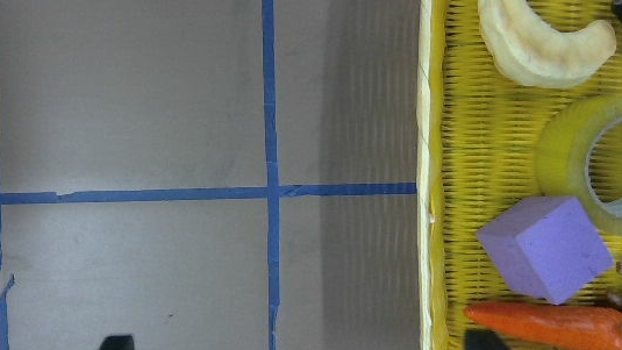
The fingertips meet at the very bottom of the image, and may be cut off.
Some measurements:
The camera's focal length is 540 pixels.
In the left-right direction, the tape seen at (x=570, y=137) is displaced from the claw by 22.6 cm right.
The along-axis distance from the fingertips to the tape seen at (x=570, y=137) works out to 26.0 cm.
